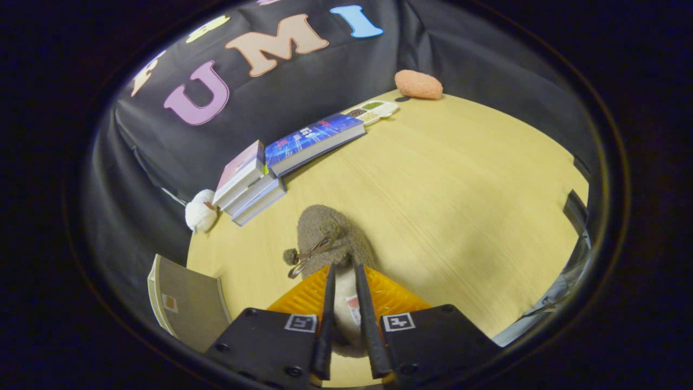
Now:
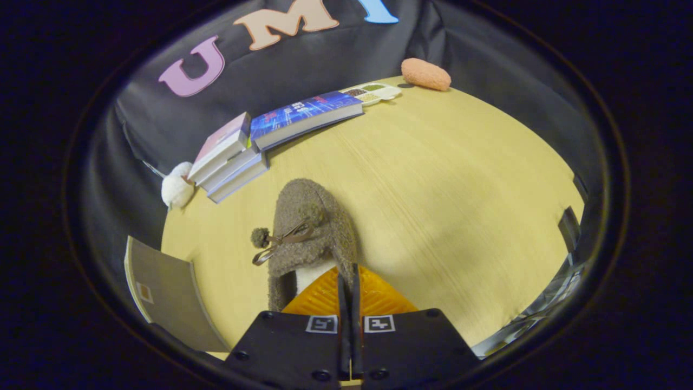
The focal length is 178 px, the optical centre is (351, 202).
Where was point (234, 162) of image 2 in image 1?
[254, 188]
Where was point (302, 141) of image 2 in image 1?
[314, 164]
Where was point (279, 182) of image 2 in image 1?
[298, 205]
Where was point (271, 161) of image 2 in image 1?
[288, 186]
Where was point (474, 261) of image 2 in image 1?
[477, 257]
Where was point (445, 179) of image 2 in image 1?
[444, 185]
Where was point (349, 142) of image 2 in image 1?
[356, 162]
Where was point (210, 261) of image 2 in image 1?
[238, 277]
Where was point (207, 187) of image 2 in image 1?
[230, 212]
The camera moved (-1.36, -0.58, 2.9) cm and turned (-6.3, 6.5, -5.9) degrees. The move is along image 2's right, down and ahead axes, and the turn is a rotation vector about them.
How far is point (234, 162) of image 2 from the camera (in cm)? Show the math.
In image 1: (254, 188)
Lens distortion: too large to triangulate
Depth ≈ 28.9 cm
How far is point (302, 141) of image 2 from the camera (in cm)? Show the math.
In image 1: (314, 164)
Lens distortion: too large to triangulate
Depth ≈ 34.4 cm
